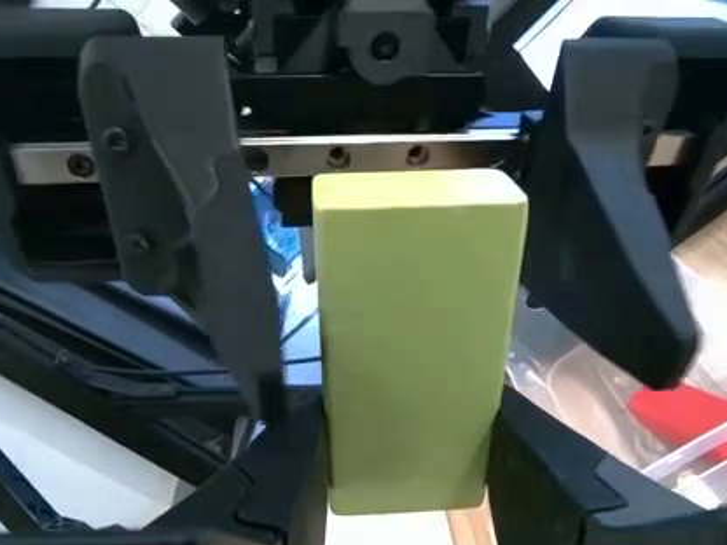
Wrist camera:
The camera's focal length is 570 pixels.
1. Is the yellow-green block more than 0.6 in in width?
Yes.
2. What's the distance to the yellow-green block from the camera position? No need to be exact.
About 3 in.
